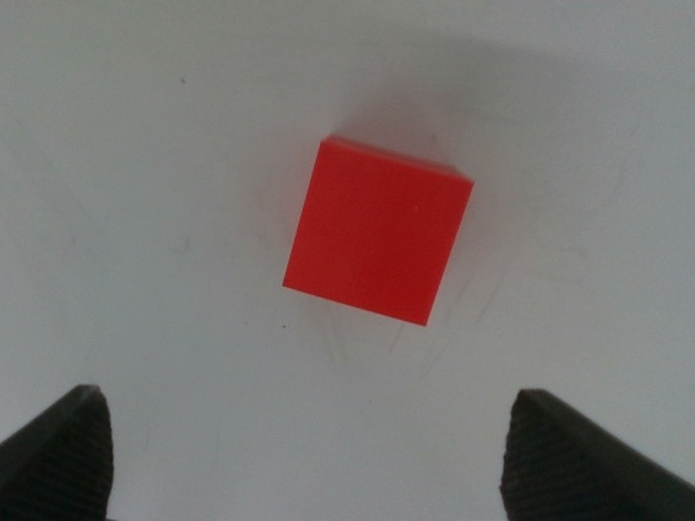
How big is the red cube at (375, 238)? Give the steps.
Physical span ≈ 4.9 cm
Opposite edges: (357, 306), (399, 155)
Span in pixels = √((399 − 357)² + (306 − 155)²) = 157 px
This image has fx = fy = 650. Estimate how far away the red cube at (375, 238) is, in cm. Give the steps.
Distance from the camera = focal length × physical span / span in pixels = 650 × 4.9 / 157 = 20.3 cm
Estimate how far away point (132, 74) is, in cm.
25.5
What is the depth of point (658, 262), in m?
0.25
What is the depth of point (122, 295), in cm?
27.7
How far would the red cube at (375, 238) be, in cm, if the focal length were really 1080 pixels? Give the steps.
Distance from the camera = focal length × physical span / span in pixels = 1080 × 4.9 / 157 = 33.7 cm
